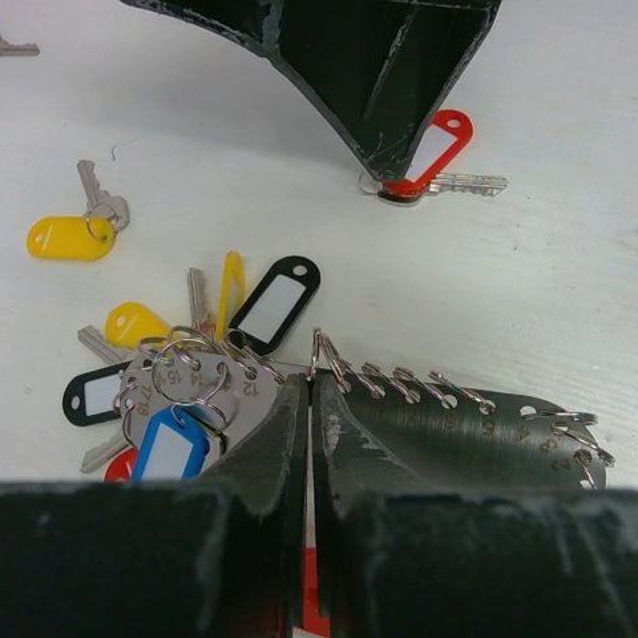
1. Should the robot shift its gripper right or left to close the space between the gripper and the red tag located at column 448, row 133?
right
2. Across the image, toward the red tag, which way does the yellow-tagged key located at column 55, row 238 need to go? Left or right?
right
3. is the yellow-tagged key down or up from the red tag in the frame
down
